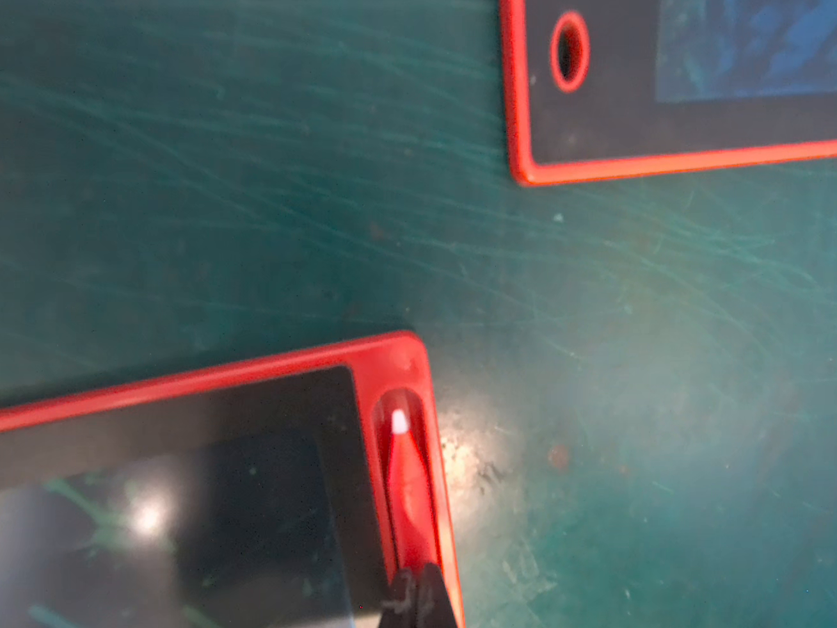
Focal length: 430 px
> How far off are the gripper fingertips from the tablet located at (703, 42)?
Estimated at 117 mm.
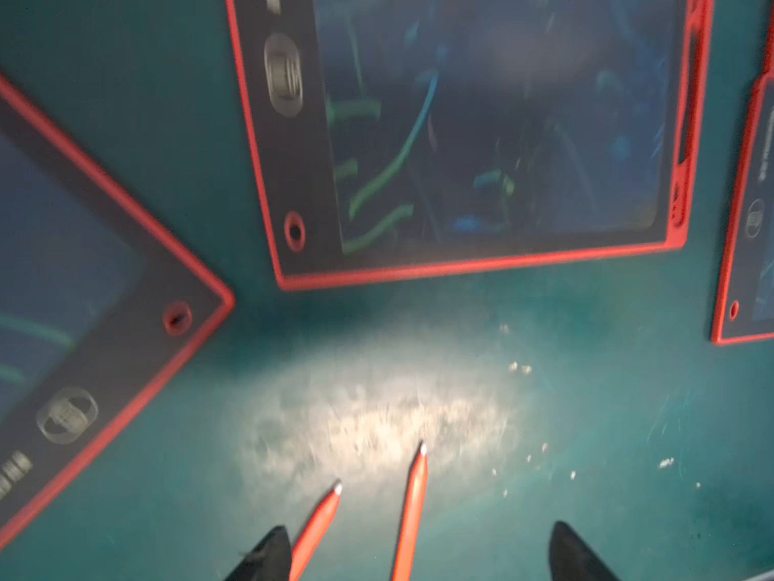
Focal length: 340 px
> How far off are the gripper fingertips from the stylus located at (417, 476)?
Estimated at 91 mm.
